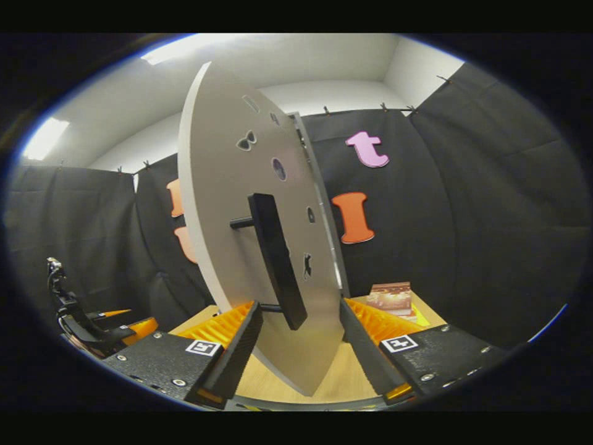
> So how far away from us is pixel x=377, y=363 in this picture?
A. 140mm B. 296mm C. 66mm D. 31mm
C
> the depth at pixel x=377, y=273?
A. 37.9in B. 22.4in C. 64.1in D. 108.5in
A
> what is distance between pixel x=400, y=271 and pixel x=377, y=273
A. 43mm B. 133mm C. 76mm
B
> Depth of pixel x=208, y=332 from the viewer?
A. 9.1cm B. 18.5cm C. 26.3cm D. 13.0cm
A
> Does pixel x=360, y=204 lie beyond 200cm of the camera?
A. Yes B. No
B
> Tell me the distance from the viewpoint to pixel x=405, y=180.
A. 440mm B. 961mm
B
